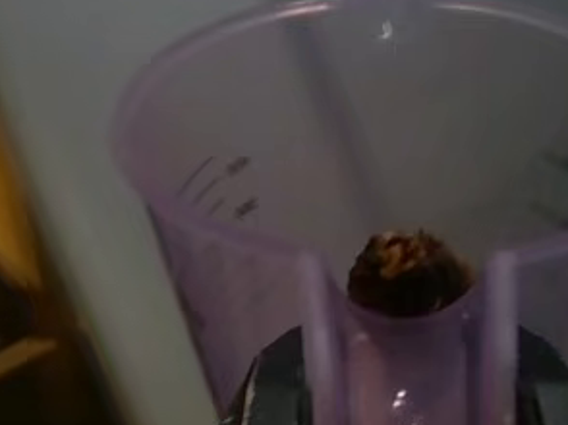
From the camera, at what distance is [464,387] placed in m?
0.090

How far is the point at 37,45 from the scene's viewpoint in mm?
292

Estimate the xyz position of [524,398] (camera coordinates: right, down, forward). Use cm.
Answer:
(2.5, 1.9, 7.9)

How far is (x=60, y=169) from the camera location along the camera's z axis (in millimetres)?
306

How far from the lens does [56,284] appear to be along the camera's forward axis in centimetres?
32.7

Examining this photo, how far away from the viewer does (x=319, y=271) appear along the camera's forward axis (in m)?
0.093

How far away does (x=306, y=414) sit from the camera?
0.260 ft

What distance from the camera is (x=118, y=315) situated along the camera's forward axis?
0.331 m

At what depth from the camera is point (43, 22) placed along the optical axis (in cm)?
29.1

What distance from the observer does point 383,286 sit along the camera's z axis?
105 mm

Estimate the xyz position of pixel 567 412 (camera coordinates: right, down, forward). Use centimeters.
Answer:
(2.8, 2.0, 7.5)
